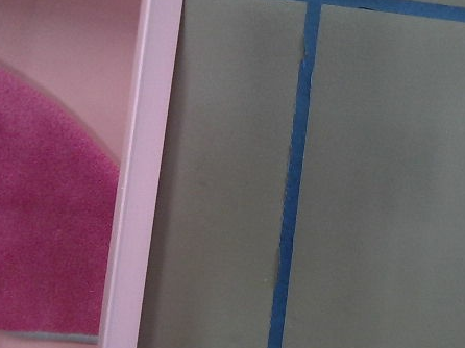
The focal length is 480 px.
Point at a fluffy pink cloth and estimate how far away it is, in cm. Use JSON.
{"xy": [35, 182], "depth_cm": 33.0}
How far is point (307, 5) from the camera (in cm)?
33.6
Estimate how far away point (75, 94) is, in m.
0.33
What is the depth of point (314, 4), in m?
0.34
